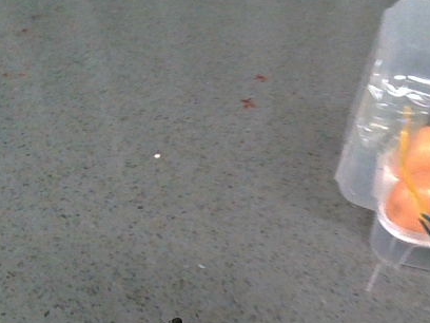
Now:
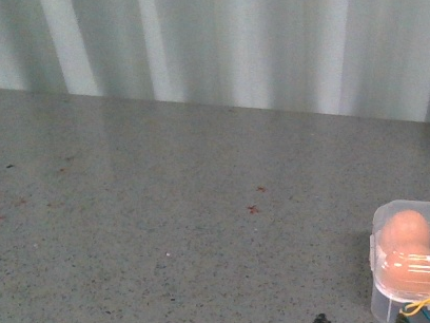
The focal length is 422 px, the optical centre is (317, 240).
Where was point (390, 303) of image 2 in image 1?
[392, 240]
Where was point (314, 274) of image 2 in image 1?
[309, 192]
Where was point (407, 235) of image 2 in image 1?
[424, 159]
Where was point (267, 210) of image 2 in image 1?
[264, 106]
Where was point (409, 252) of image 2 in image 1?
[424, 182]
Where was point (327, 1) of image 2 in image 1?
out of view
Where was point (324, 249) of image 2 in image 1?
[325, 161]
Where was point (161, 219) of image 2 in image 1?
[138, 105]
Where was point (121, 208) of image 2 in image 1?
[92, 87]
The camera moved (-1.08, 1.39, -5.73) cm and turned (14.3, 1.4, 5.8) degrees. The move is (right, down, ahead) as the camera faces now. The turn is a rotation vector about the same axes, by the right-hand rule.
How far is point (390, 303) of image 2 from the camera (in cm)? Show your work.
Same point in image 1: (392, 240)
Lens distortion: small
Corrected for the turn = (392, 240) rotated by (-14.3, -1.4, -5.8) degrees = (388, 340)
Shift in y = 340 - 303 = 37 px
Pixels from centre = 340 - 240 = 100 px
Depth = (focal length × move down - pixels from centre × move ahead) / shift = (422 × 1.39 - 100 × (-5.73)) / 37 = (586.58 - (-573)) / 37 = 1159.58 / 37 = 31.3 cm
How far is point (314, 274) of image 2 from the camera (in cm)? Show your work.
Same point in image 1: (309, 192)
Lens distortion: small
Corrected for the turn = (309, 192) rotated by (-14.3, -1.4, -5.8) degrees = (299, 299)
Shift in y = 299 - 274 = 25 px
Pixels from centre = 299 - 240 = 59 px
Depth = (focal length × move down - pixels from centre × move ahead) / shift = (422 × 1.39 - 59 × (-5.73)) / 25 = (586.58 - (-338.07)) / 25 = 924.65 / 25 = 37.0 cm
